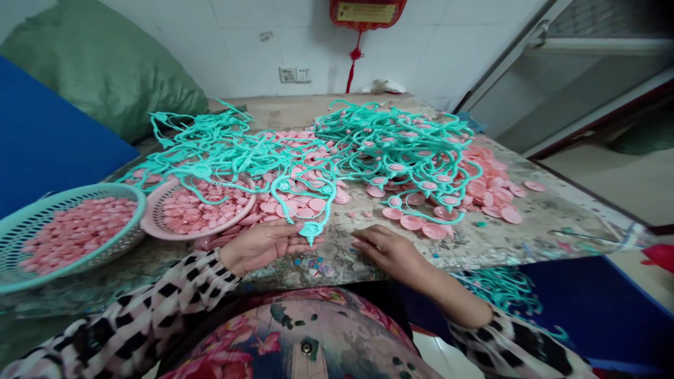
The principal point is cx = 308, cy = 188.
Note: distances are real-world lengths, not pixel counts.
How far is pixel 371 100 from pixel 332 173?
87.2cm

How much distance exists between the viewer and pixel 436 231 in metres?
0.361

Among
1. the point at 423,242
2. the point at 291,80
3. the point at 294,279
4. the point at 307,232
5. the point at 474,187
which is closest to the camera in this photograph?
the point at 307,232

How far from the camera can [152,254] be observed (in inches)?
13.89

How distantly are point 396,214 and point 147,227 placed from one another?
1.675 ft

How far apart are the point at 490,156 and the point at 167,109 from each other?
1.094 meters

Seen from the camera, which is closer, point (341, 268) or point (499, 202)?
point (341, 268)

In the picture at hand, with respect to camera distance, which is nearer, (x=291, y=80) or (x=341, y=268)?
(x=341, y=268)

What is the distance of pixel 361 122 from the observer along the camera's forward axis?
51.3cm

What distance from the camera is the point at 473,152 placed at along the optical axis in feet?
1.646

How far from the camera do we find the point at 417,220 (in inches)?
14.85

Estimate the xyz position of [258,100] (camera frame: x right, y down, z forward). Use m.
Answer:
(-0.302, -0.698, 0.993)

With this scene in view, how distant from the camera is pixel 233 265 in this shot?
0.213 m

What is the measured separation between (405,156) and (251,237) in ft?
1.352

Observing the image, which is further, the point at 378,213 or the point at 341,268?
the point at 378,213

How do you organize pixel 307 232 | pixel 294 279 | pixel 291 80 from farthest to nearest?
pixel 291 80 > pixel 294 279 > pixel 307 232

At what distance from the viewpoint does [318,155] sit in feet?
1.717

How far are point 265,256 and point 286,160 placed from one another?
0.990 feet

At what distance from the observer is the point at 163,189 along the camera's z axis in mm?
371

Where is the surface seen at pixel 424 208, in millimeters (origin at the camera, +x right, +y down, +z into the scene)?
(287, 68, 412)

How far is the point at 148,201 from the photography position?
13.55 inches

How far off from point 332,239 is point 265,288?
6.71 inches

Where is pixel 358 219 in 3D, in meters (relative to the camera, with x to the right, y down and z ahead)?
(0.118, 0.097, 0.393)
